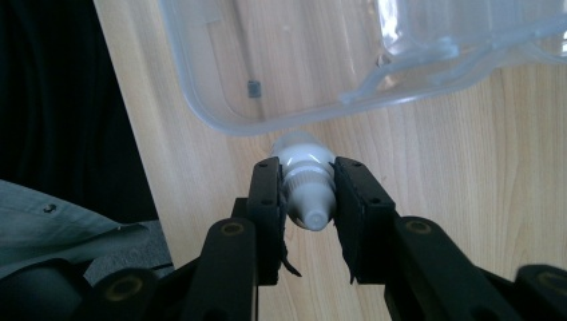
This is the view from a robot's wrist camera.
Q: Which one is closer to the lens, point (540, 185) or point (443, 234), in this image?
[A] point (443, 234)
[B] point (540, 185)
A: A
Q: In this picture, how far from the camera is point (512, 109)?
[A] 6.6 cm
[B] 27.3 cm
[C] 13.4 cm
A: B
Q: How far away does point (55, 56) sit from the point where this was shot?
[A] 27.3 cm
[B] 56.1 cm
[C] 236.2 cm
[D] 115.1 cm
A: A
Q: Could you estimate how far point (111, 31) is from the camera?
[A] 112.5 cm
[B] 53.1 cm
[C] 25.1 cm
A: C
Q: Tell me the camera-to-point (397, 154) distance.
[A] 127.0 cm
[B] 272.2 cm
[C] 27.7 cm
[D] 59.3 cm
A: C
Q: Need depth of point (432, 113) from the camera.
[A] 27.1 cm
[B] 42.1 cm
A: A
